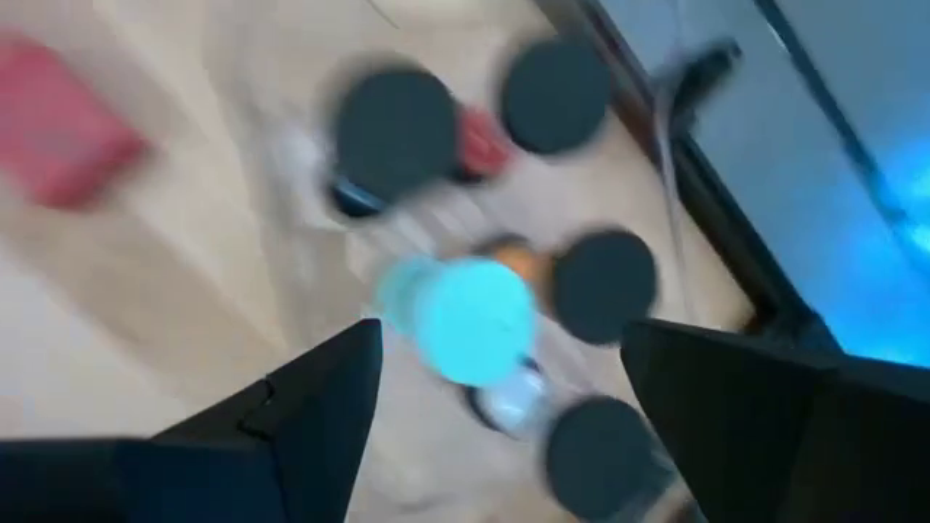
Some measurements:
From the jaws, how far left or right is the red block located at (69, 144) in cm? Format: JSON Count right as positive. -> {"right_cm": -17.0}
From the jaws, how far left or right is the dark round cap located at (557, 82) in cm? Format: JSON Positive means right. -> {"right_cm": 2.3}
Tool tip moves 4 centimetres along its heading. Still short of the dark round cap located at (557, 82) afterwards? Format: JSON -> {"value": true}
